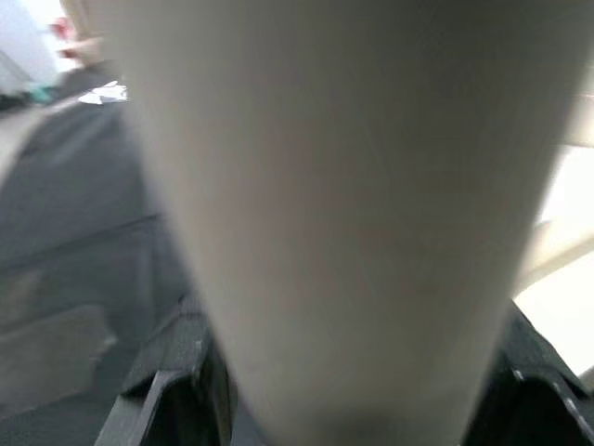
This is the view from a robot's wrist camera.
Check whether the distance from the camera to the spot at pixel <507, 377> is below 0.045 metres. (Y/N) N
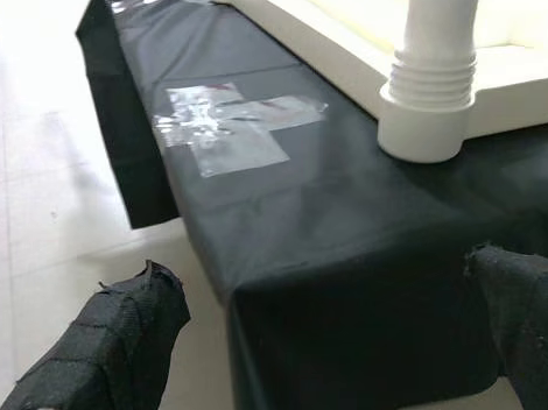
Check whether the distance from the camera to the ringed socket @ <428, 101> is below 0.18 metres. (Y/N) N
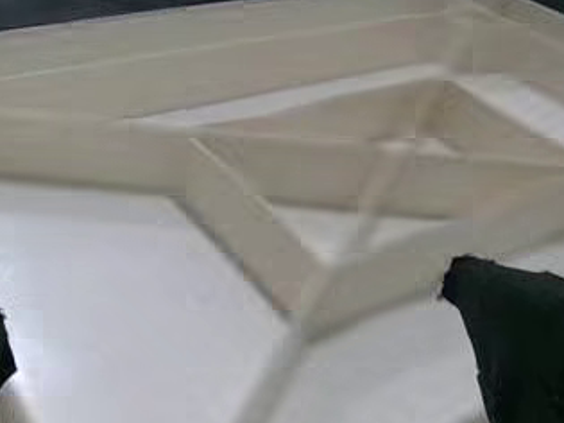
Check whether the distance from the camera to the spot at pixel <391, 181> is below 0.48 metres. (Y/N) Y
